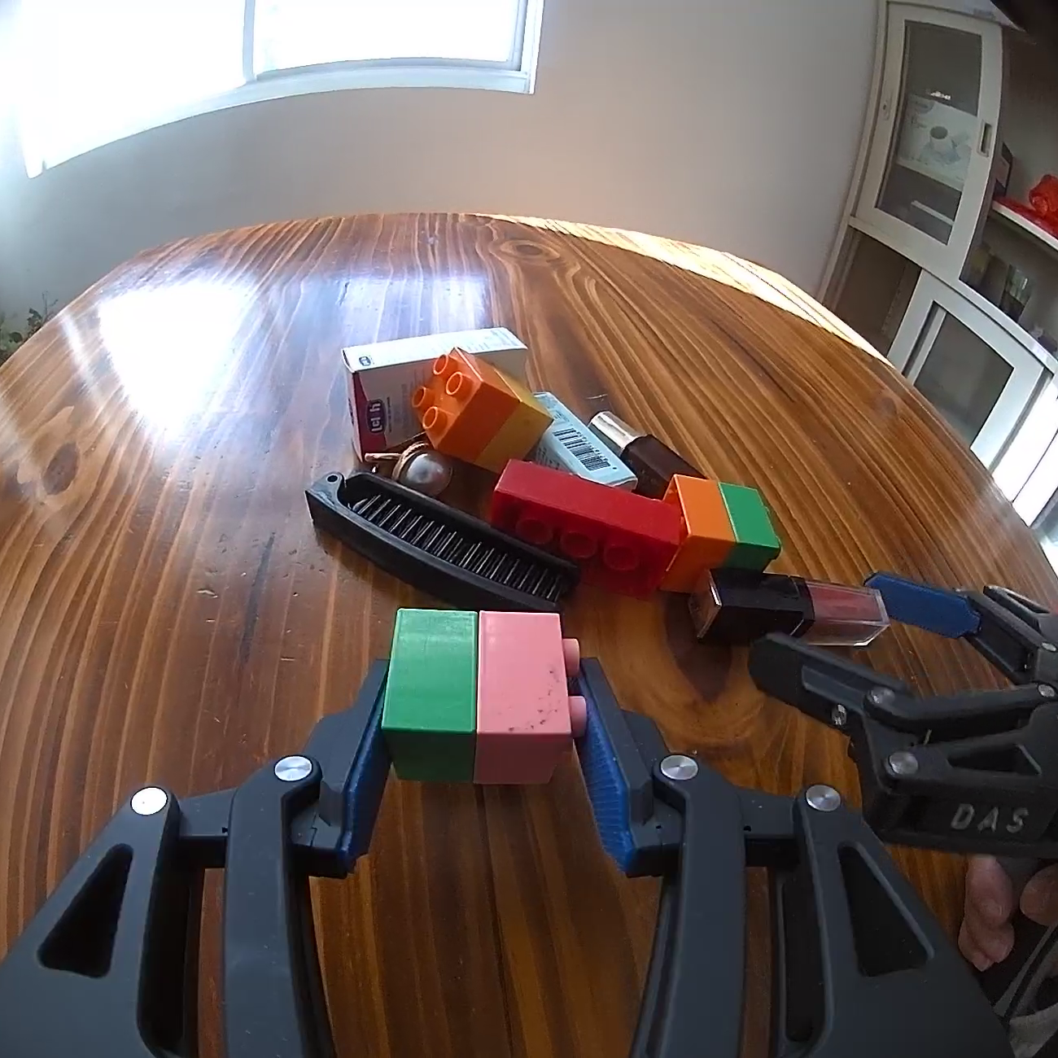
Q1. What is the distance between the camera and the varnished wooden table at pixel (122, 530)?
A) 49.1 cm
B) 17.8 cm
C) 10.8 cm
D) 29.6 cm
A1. B) 17.8 cm

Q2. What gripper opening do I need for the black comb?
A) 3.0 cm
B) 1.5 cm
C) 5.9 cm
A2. A) 3.0 cm

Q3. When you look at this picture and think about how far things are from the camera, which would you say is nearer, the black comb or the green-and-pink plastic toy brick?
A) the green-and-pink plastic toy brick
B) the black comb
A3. A) the green-and-pink plastic toy brick

